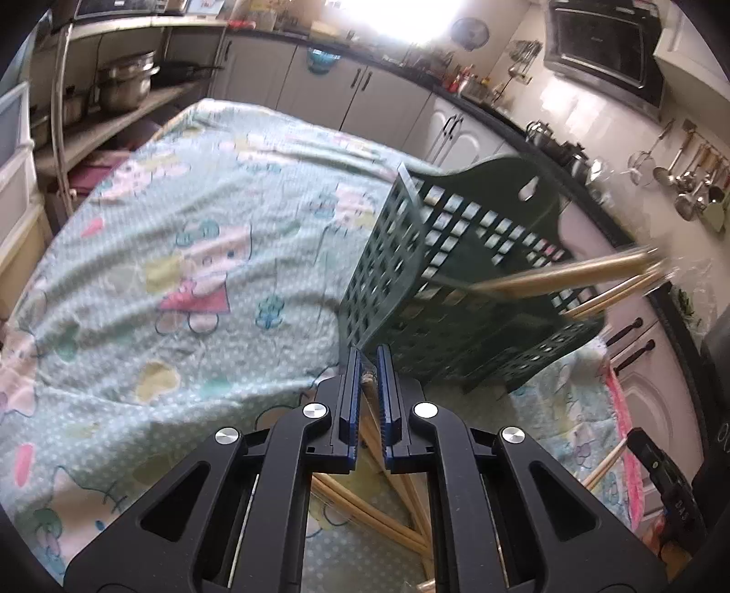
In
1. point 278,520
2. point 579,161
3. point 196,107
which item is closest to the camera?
point 278,520

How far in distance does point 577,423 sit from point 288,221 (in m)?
0.392

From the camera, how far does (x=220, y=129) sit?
1.109 ft

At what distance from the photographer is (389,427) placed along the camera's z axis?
0.251 feet

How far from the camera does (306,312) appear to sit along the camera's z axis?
20.4 cm

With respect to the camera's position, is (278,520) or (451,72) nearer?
(278,520)

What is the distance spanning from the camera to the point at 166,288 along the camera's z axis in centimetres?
16.5

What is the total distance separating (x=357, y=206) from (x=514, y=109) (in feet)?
6.100

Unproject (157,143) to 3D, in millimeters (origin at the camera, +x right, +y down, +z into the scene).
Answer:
(-281, -201, 264)

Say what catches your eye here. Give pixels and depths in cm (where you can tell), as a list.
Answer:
- tabletop (191, 255): 19.2 cm
- dark green plastic basket (437, 292): 11.6 cm
- thin pale wooden chopstick (367, 413)

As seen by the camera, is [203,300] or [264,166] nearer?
[203,300]

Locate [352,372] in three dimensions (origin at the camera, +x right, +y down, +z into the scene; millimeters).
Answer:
(-4, 31, 103)

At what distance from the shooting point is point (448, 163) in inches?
45.75

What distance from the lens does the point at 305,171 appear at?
33.6 centimetres

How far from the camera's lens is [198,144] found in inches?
11.62

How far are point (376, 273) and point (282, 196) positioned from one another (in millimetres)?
186

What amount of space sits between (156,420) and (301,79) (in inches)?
66.25

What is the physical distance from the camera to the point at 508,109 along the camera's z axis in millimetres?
1457
